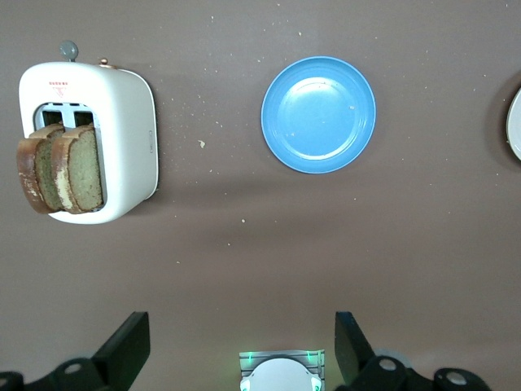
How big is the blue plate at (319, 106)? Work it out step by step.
Physical size ~ 19.6 cm
Opposite edges: (318, 57), (318, 173)
Size in the image = 173 - 57 = 116 px
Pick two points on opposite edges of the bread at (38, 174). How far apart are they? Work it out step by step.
Physical size ~ 10.2 cm
Opposite edges: (38, 212), (40, 129)
Size in the image = sqrt((40 - 38)**2 + (212 - 129)**2) = 83 px
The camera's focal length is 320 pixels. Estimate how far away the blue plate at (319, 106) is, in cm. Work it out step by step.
Distance = focal length * physical size / size in the image = 320 * 19.6 / 116 = 54.1 cm
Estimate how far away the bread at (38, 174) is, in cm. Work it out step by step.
Distance = focal length * physical size / size in the image = 320 * 10.2 / 83 = 39.3 cm
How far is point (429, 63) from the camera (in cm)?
54.4
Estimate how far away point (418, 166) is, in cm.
59.5
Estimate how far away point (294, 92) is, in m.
0.548
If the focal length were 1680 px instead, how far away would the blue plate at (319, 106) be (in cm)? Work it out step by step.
Distance = focal length * physical size / size in the image = 1680 * 19.6 / 116 = 283.9 cm
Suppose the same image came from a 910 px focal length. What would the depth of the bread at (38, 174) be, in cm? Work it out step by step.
Distance = focal length * physical size / size in the image = 910 * 10.2 / 83 = 111.8 cm
